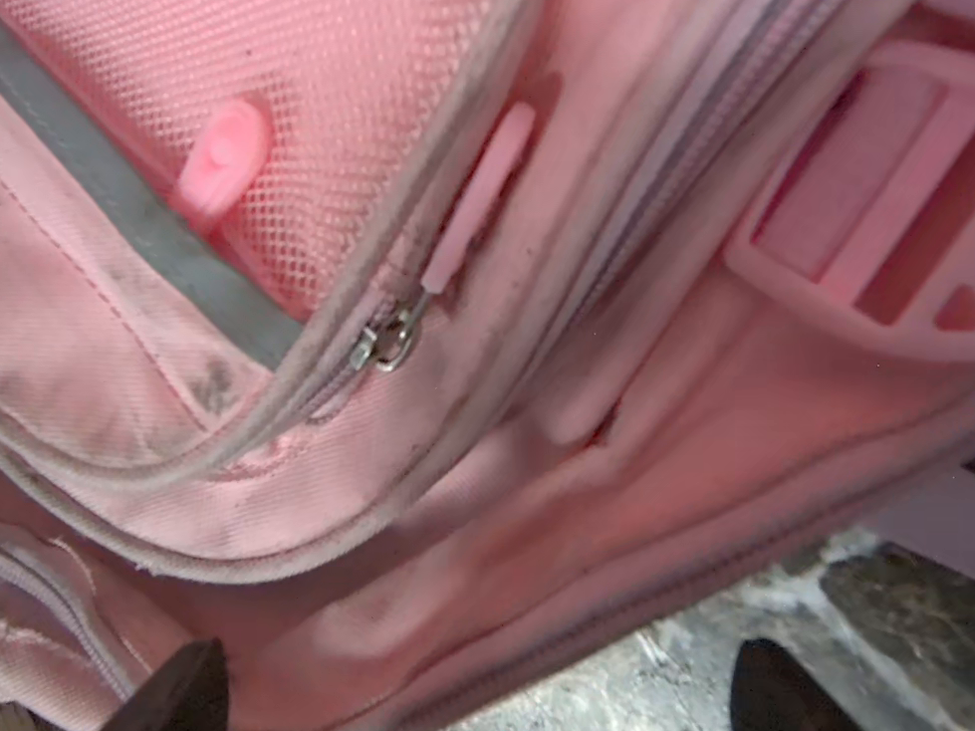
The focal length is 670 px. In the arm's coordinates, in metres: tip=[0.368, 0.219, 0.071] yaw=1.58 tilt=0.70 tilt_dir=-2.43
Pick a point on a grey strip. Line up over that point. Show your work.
Grey strip: at (43, 129)
Where the gripper would land: (465, 677)
Error right in the picture ≈ -0.089 m
Error up in the picture ≈ 0.082 m
Picture right, in the arm's axes = (cos(yaw), sin(yaw)) = (cos(1.58), sin(1.58)) = (-0.009, 1.000)
Picture up, in the arm's axes = (-sin(yaw), cos(yaw)) = (-1.000, -0.009)
Move = error right × picture right + error up × picture up = -0.089 × (-0.009, 1.000) + 0.082 × (-1.000, -0.009) = (-0.081, -0.090) m
Goal = tip + move = (0.368, 0.219) + (-0.081, -0.090) = (0.287, 0.129) m
Length of the move = √((-0.081)² + (-0.090)²) = 0.121 m
Already lined up (within 0.02 m)? 0.121 ≥ 0.02, so no
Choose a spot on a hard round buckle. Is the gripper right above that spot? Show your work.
Hard round buckle: at (940, 213)
Where the gripper would land: (465, 677)
Error right in the picture ≈ 0.059 m
Error up in the picture ≈ 0.058 m
Picture right, in the arm's axes = (cos(yaw), sin(yaw)) = (cos(1.58), sin(1.58)) = (-0.009, 1.000)
Picture up, in the arm's axes = (-sin(yaw), cos(yaw)) = (-1.000, -0.009)
Move = error right × picture right + error up × picture up = 0.059 × (-0.009, 1.000) + 0.058 × (-1.000, -0.009) = (-0.059, 0.058) m
Goal = tip + move = (0.368, 0.219) + (-0.059, 0.058) = (0.309, 0.277) m
Length of the move = √((-0.059)² + 0.058²) = 0.083 m
Lined up (within 0.02 m)? 0.083 ≥ 0.02, so no
